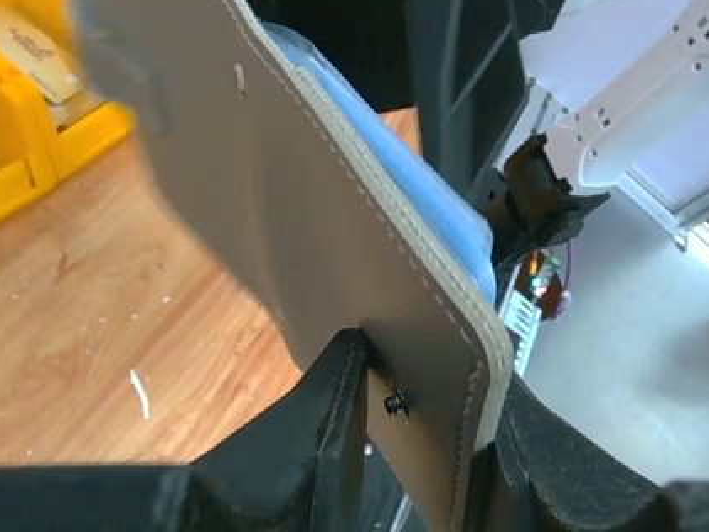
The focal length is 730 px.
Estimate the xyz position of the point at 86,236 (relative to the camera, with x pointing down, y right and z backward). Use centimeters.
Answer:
(-2.1, -18.2, -51.6)

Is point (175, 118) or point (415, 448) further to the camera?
point (175, 118)

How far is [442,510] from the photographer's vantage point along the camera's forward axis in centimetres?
12.6

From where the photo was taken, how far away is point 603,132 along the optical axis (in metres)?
0.565

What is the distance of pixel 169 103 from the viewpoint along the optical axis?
165mm

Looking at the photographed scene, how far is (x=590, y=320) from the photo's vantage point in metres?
0.756

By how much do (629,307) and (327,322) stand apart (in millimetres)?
726

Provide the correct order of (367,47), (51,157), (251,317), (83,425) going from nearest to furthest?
(367,47)
(83,425)
(51,157)
(251,317)

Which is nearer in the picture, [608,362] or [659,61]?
[659,61]

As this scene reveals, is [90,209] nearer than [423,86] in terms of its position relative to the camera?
No

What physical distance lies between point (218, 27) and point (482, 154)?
0.091 m

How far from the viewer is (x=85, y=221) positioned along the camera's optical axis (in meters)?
0.520

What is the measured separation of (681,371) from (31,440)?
0.662 m

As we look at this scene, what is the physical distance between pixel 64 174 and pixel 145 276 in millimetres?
88

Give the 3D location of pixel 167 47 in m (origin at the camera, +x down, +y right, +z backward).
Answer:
(-0.045, -0.038, -0.151)

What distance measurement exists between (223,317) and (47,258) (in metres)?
0.123

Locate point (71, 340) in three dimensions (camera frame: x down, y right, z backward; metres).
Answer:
(0.047, -0.178, -0.482)

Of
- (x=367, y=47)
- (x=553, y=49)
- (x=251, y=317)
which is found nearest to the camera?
(x=367, y=47)

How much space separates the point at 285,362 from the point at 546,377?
0.272 metres

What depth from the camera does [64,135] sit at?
1.636 ft

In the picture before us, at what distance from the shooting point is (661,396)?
761 millimetres

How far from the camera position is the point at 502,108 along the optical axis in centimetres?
20.5

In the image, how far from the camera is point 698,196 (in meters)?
0.942
